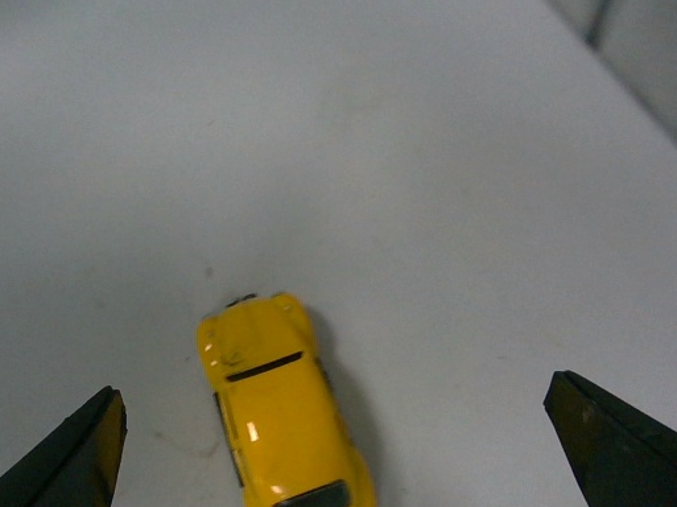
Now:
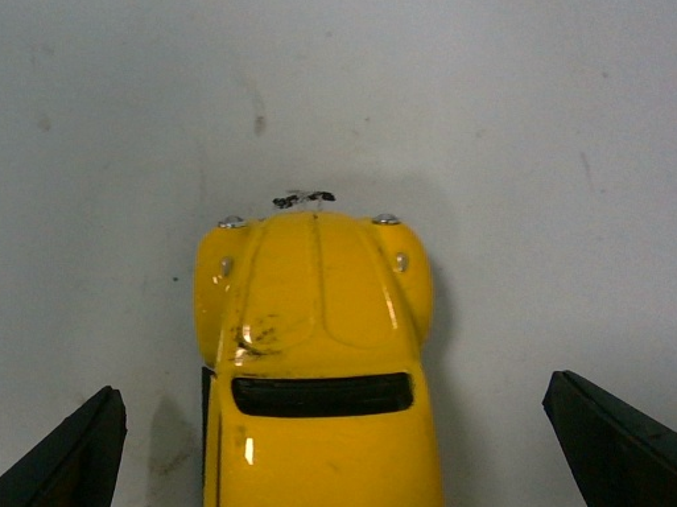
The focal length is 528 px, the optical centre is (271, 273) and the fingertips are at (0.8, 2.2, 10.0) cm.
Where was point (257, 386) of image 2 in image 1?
[236, 375]
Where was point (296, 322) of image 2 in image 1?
[247, 346]
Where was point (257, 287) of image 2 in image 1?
[226, 337]
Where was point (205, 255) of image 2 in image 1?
[199, 334]
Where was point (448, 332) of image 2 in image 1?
[332, 341]
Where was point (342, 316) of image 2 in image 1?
[266, 337]
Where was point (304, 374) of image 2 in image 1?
[255, 365]
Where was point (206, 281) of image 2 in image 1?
[203, 348]
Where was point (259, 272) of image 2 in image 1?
[225, 331]
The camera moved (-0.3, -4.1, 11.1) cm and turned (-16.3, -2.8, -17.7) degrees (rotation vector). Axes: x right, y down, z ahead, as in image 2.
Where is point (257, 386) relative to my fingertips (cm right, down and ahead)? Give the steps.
In image 1: (236, 375)
Lens distortion: small
With the camera's turn undone = (236, 375) rotated by (16.3, 2.8, 17.7) degrees = (256, 214)
Shift in y = 214 - 386 = -172 px
Pixels from centre = 214 - 273 = -59 px
Depth = (focal length · move down - pixels from centre · move ahead) / shift = (528 · (-4.1) - (-59) · 11.1) / (-172) = (-2164.8 - (-654.9)) / (-172) = -1509.9 / (-172) = 8.8 cm
Right of the camera = (x - centre x) · depth / focal length = (257 - 271) · 8.8 / 528 = -0.2 cm
Down from the camera = (y - centre y) · depth / focal length = (386 - 273) · 8.8 / 528 = 1.9 cm
From the fingertips = (right, down, depth) - fingertips = (-0.2, 1.9, 8.8) - (0.8, 2.2, 10.0) = (-1.0, -0.3, -1.2) cm
Between the fingers? yes
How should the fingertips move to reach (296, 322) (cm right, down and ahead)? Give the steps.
In image 1: (247, 346)
Lens distortion: small
With the camera's turn undone = (247, 346) rotated by (16.3, 2.8, 17.7) degrees = (275, 190)
Shift in y = 190 - 322 = -132 px
Pixels from centre = 190 - 273 = -83 px
Depth = (focal length · move down - pixels from centre · move ahead) / shift = (528 · (-4.1) - (-83) · 11.1) / (-132) = (-2164.8 - (-921.3)) / (-132) = -1243.5 / (-132) = 9.4 cm
Right of the camera = (x - centre x) · depth / focal length = (296 - 271) · 9.4 / 528 = 0.4 cm
Down from the camera = (y - centre y) · depth / focal length = (322 - 273) · 9.4 / 528 = 0.9 cm
From the fingertips = (right, down, depth) - fingertips = (0.4, 0.9, 9.4) - (0.8, 2.2, 10.0) = (-0.4, -1.3, -0.6) cm
Between the fingers? maybe
